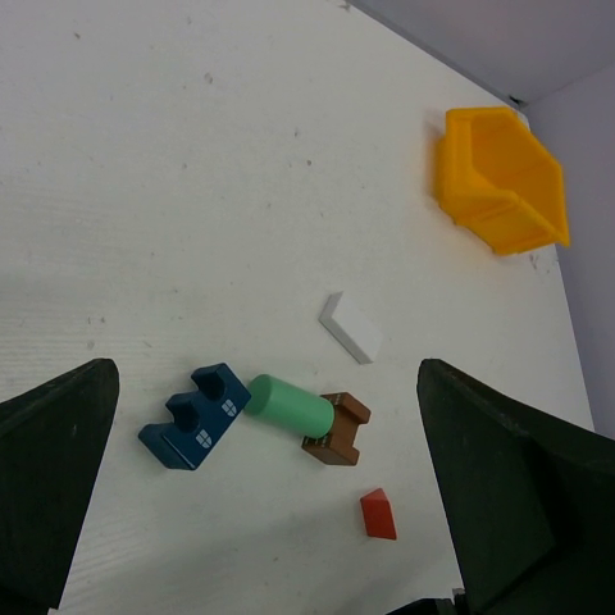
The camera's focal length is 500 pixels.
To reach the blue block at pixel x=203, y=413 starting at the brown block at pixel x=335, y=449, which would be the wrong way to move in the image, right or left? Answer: right
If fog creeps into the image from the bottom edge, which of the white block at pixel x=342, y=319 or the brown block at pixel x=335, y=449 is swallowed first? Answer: the brown block
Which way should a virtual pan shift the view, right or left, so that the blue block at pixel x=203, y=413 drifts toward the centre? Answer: left
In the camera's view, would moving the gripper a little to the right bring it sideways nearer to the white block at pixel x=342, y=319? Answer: yes
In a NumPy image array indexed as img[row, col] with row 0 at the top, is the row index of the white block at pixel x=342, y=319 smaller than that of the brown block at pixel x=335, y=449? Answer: yes
